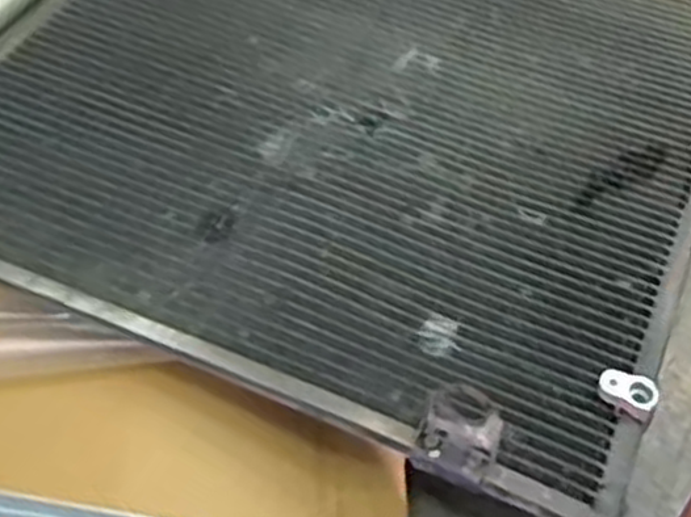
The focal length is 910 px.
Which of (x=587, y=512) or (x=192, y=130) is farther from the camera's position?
(x=192, y=130)

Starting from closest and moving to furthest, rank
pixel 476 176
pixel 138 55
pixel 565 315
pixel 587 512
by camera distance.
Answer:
pixel 587 512 → pixel 565 315 → pixel 476 176 → pixel 138 55

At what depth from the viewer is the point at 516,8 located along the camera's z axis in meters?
0.843

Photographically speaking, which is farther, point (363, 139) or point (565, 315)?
point (363, 139)

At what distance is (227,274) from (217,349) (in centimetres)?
6.2

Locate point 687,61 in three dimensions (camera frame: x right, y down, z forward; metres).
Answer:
(0.315, -0.181, 0.792)

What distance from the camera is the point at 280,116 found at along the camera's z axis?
0.782 m

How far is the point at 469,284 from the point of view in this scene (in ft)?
2.242

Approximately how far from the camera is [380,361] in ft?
2.127

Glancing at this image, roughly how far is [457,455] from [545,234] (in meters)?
0.193

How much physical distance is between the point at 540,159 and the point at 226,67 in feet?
0.953

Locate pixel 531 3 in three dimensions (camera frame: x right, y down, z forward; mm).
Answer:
(179, -247, 846)

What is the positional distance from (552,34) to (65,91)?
1.420 feet

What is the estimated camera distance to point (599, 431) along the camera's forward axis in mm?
609

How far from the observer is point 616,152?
29.19 inches

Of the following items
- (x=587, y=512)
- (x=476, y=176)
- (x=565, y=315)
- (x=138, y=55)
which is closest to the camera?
(x=587, y=512)

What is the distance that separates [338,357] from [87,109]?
32.2cm

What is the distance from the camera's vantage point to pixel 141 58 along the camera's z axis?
830 millimetres

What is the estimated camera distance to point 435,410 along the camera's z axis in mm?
600

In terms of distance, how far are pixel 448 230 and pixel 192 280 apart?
0.628 ft

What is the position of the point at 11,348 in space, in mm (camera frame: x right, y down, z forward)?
(-237, 60, 727)

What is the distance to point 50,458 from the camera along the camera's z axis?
26.52 inches

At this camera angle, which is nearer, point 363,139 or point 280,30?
point 363,139
